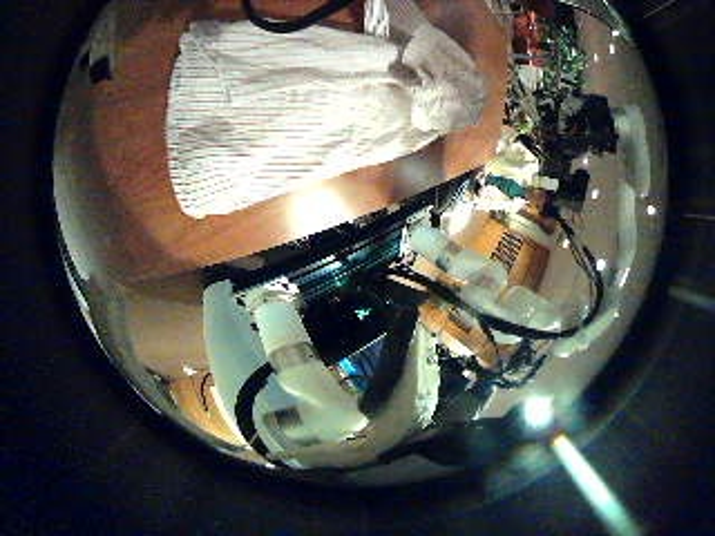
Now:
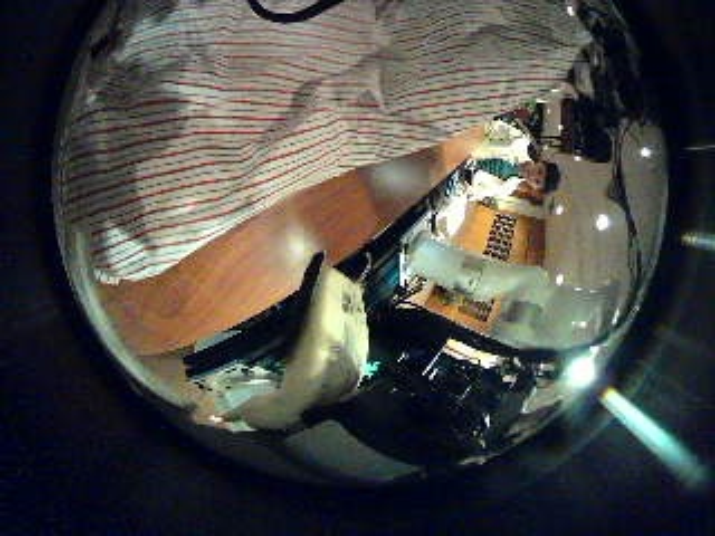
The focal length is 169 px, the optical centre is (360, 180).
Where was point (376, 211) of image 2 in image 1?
[389, 192]
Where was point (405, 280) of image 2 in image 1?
[403, 252]
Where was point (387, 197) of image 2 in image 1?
[400, 184]
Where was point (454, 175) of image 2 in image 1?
[465, 182]
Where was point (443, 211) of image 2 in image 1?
[448, 211]
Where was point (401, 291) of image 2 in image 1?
[398, 260]
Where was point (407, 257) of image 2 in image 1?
[408, 234]
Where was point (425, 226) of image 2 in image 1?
[426, 214]
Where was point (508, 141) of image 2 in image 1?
[520, 164]
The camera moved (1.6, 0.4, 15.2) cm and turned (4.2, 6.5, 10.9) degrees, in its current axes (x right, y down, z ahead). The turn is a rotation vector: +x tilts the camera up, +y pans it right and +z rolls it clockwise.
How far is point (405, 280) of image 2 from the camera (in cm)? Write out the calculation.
Same point in image 1: (403, 252)
Lens distortion: too large to triangulate
Depth: about 36.7 cm
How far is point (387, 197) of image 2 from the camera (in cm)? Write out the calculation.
Same point in image 1: (400, 184)
Lens distortion: small
With the camera's turn undone = (400, 184) rotated by (-4.2, -6.5, -10.9) degrees = (382, 190)
Shift in y = 190 - 197 = -7 px, too small to triangulate
Depth: about 17.1 cm
